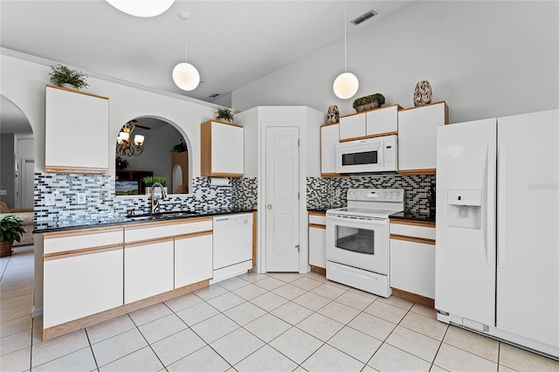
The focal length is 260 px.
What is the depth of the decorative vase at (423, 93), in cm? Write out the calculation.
Endpoints: (422, 80), (422, 105)
Physical size ≈ 27.9 cm
Size in the image = 105 - 80 = 25 px
Distance = focal length × physical size / size in the image = 260 × 27.9 / 25 = 290.2 cm
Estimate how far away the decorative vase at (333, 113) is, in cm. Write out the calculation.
Endpoints: (333, 104), (333, 123)
Physical size ≈ 27.2 cm
Size in the image = 123 - 104 = 19 px
Distance = focal length × physical size / size in the image = 260 × 27.2 / 19 = 372.2 cm
